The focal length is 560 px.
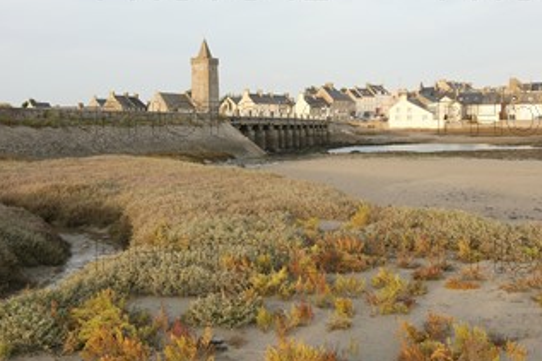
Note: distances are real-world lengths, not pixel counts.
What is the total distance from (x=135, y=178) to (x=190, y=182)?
3104mm

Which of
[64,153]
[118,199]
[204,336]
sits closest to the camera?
[204,336]

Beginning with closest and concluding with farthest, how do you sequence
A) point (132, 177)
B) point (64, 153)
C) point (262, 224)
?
point (262, 224)
point (132, 177)
point (64, 153)

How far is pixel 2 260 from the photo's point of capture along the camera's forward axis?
42.2 ft

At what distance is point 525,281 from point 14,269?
11.0 metres

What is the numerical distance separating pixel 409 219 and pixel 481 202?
984 centimetres

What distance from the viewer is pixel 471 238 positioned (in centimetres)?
1375

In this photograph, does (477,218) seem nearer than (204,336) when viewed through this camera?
No

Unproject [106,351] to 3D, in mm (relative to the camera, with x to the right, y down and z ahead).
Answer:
(-2005, 2085, 6826)

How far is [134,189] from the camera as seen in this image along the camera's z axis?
23.2 meters

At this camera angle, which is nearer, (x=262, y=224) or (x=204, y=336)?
(x=204, y=336)

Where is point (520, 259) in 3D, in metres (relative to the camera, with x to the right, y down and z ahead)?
(5.49, 1.73, 12.38)

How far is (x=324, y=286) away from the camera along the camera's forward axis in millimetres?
9756

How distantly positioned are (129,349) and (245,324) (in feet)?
7.07

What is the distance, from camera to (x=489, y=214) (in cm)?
2107

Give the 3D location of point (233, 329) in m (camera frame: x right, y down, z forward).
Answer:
(-0.55, 2.17, 8.17)

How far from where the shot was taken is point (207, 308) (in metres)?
8.53

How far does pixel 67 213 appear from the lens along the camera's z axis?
813 inches

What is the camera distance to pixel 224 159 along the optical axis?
6083cm

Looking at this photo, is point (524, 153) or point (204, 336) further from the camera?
point (524, 153)

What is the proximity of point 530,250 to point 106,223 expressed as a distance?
14.0 m

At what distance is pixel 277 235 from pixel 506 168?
30.0 meters

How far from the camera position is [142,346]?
6.77m
